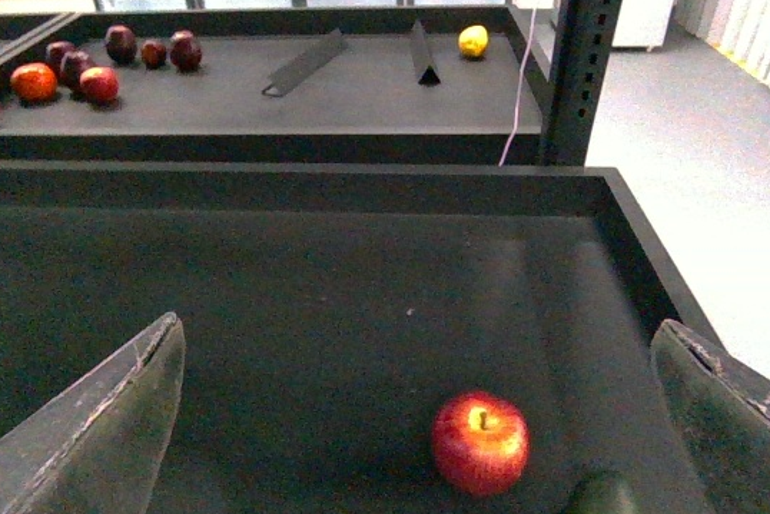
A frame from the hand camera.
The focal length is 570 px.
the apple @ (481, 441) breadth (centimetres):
8
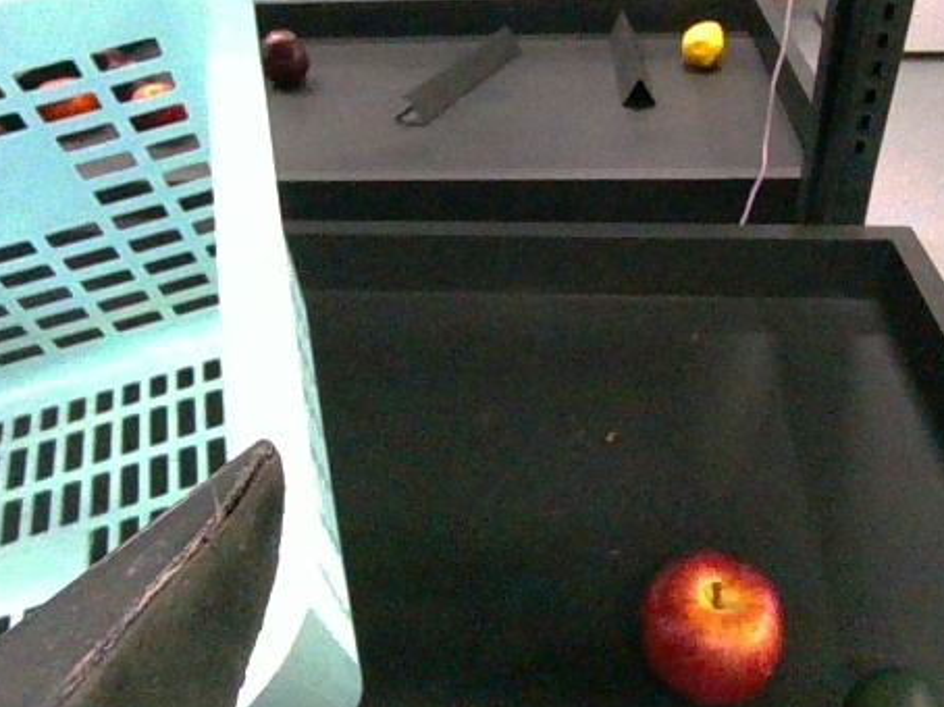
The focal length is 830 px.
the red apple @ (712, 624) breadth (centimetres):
8
